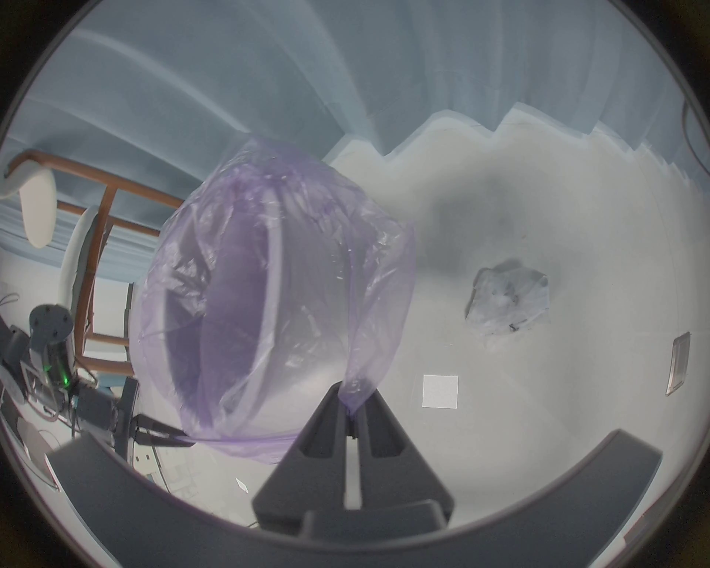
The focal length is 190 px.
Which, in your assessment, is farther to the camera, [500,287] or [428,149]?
[428,149]

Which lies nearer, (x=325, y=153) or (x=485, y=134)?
(x=485, y=134)

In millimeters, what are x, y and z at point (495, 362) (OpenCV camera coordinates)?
(199, 107, 219)

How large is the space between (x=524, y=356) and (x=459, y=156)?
34.6cm

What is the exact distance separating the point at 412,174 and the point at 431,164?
4.0 centimetres

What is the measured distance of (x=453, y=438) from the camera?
0.219 m

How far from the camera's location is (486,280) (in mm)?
232

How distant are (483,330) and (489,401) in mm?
111

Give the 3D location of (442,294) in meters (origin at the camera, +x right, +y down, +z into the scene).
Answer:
(0.135, 0.014, 0.272)

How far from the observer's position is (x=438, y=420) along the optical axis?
23.6 centimetres

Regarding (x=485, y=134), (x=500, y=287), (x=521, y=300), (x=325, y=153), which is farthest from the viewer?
(x=325, y=153)

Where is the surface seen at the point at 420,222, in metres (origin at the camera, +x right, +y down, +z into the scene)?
(0.112, -0.106, 0.303)

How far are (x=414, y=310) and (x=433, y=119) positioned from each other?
401mm

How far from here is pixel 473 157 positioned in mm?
269

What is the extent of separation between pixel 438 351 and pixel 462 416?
4.23 inches

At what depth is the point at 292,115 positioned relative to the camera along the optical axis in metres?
0.269

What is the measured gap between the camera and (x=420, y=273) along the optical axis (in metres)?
0.292

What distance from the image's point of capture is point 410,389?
0.870 ft

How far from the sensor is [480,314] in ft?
0.722

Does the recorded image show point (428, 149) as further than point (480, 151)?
Yes

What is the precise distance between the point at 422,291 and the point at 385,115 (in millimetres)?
290

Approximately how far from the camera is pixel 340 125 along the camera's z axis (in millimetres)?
336

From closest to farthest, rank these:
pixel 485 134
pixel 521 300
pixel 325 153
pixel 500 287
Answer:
1. pixel 521 300
2. pixel 500 287
3. pixel 485 134
4. pixel 325 153
